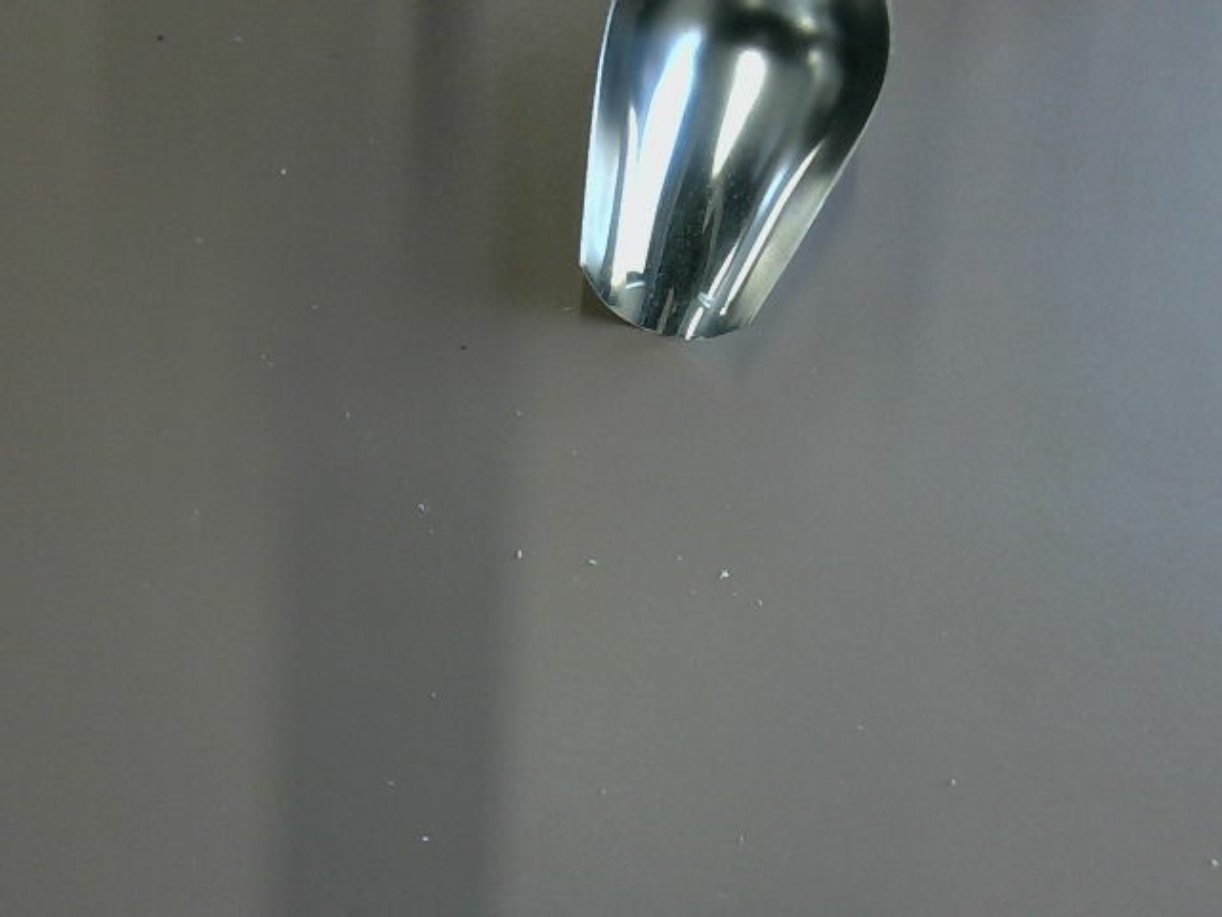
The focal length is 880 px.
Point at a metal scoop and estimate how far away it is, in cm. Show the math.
Location: (732, 104)
Edges: (591, 150), (838, 174)
Size in the image = √((838 − 591)² + (174 − 150)²) = 248 px
Actual size ≈ 8.7 cm
Depth = focal length × actual size / size in the image = 880 × 8.7 / 248 = 30.9 cm
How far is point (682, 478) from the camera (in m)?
0.34
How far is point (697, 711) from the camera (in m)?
0.35
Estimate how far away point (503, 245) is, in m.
0.34
